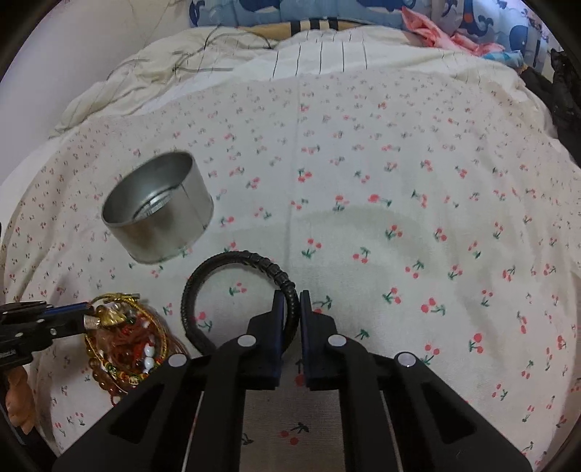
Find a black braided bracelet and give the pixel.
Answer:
(232, 259)

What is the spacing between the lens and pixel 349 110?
25.0cm

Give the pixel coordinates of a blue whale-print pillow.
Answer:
(491, 21)

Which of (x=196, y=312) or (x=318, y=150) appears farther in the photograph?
(x=318, y=150)

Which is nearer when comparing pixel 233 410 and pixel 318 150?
pixel 233 410

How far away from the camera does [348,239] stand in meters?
0.146

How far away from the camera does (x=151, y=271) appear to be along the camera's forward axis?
16.2 centimetres

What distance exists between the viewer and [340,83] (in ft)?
0.985

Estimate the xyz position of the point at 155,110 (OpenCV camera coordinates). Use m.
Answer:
(-0.348, -0.342, 0.419)

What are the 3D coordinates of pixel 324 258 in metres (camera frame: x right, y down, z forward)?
(0.021, 0.009, 0.142)

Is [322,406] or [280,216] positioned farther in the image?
[280,216]

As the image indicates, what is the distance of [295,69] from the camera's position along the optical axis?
0.410 m

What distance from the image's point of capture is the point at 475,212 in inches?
5.43

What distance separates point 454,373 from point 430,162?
180 millimetres

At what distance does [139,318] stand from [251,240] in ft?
0.344

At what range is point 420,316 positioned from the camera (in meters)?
0.115

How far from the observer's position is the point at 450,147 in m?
0.183

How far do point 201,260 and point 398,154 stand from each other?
0.200 meters

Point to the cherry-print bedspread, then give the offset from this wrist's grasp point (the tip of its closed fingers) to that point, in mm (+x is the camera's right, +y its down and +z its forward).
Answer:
(398, 181), offset (88, -88, 36)

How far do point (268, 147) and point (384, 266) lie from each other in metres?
0.172
